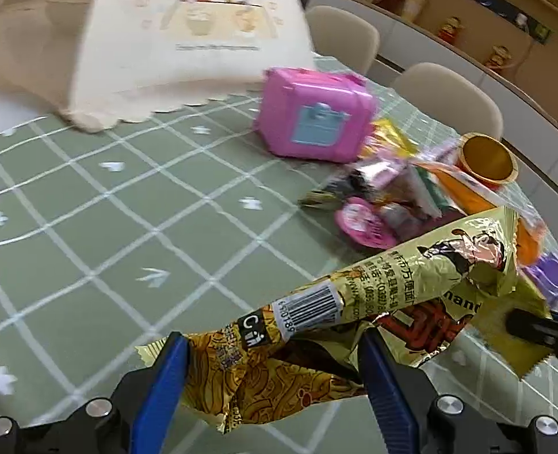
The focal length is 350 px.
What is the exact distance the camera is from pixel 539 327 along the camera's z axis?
17.7 centimetres

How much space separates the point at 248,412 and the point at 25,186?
20.3 cm

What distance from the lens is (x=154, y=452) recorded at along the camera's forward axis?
6.8 centimetres

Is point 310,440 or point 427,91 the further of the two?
point 427,91

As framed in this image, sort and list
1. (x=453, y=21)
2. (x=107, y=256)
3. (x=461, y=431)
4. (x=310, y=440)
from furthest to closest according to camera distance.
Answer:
1. (x=453, y=21)
2. (x=107, y=256)
3. (x=310, y=440)
4. (x=461, y=431)

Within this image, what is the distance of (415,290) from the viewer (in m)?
0.106

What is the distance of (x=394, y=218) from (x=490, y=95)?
1208 mm

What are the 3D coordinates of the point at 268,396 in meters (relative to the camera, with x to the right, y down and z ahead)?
(-0.003, 0.056, 0.108)

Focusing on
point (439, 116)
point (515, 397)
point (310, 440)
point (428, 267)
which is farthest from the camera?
point (439, 116)

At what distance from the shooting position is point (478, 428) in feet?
0.194

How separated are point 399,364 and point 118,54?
1.081ft

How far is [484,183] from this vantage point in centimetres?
30.6

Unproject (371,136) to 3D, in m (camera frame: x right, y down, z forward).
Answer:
(0.110, -0.108, 0.402)

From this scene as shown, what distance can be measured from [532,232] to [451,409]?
0.821ft

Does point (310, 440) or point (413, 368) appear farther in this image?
point (310, 440)

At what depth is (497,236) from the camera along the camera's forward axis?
11.3cm

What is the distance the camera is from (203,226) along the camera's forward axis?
22.4cm

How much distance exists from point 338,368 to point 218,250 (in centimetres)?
12.2

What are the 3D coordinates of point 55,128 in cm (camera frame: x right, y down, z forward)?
(-18.7, -8.7, 24.7)

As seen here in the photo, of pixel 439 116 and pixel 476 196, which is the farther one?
pixel 439 116

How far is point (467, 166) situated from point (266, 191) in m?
0.204

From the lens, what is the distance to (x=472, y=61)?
110.2cm

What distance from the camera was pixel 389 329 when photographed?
0.396 feet
